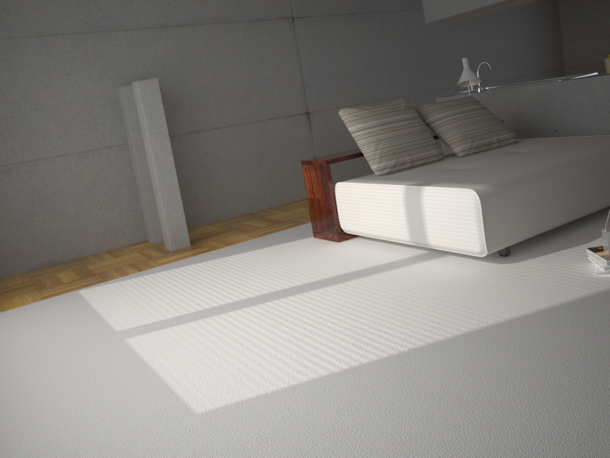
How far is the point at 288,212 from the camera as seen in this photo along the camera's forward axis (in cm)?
680

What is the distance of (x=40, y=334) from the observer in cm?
391

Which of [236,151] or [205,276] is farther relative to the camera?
[236,151]

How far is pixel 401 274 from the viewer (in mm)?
3835

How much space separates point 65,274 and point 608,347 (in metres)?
4.70

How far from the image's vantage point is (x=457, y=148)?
5.07 metres

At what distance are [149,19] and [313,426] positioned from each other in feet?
17.6

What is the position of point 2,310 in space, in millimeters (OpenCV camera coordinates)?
(-2378, 636, 4646)

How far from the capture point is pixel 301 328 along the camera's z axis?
3.23 meters

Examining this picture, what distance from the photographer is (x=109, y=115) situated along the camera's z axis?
618 centimetres

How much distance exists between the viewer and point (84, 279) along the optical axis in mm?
5214

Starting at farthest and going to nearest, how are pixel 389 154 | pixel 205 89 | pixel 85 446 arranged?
pixel 205 89
pixel 389 154
pixel 85 446

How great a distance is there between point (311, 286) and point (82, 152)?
3436 millimetres

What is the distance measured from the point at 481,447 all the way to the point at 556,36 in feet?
32.0

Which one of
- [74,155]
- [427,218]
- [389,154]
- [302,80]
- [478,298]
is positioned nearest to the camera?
[478,298]

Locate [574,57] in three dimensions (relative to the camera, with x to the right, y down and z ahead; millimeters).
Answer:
(4744, -3006, 9882)

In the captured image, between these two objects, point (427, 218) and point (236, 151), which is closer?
point (427, 218)

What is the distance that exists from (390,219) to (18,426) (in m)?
2.69

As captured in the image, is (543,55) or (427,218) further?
(543,55)

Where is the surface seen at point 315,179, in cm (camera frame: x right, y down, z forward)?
(9, -43, 502)

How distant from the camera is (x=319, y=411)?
2.35m

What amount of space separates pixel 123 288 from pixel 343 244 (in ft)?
5.98

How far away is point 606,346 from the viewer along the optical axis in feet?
8.05
